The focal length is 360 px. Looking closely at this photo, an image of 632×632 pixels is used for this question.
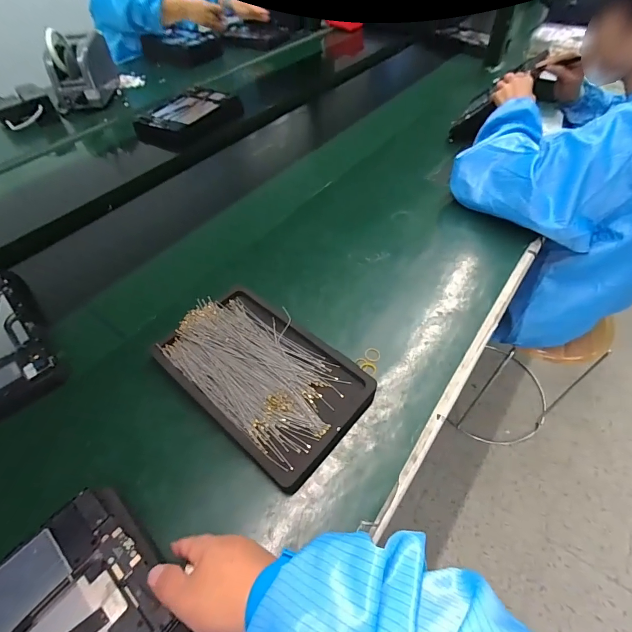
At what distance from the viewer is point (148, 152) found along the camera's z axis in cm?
105.2

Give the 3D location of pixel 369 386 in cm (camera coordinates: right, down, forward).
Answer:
(6.3, 8.2, 42.5)

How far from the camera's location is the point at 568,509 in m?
1.040

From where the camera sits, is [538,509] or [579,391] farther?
[579,391]

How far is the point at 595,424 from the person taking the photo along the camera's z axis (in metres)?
1.188

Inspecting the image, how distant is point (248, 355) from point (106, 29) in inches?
46.23

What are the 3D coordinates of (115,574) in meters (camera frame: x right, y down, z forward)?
(-0.169, 0.217, 0.306)

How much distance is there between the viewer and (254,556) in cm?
28.4

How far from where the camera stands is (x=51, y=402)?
1.544ft

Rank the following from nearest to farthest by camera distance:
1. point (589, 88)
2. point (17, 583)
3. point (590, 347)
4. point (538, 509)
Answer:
point (17, 583) < point (589, 88) < point (590, 347) < point (538, 509)

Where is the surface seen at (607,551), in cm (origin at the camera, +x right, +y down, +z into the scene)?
(78.7, 63.5, 98.3)

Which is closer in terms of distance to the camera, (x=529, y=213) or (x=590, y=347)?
(x=529, y=213)

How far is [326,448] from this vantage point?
1.262 ft

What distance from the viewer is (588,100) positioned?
2.495 ft

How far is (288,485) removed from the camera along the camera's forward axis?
0.360 m

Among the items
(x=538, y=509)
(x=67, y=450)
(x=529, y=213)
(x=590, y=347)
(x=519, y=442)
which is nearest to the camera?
(x=67, y=450)

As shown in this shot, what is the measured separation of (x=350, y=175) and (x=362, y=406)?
50.0 cm

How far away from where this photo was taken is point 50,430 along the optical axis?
0.484 m

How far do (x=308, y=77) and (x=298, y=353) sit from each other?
1.340 metres

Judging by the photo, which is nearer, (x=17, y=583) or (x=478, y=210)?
(x=17, y=583)

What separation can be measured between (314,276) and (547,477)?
1.021m

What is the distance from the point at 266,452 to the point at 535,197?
54.8cm

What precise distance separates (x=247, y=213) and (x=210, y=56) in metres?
0.805
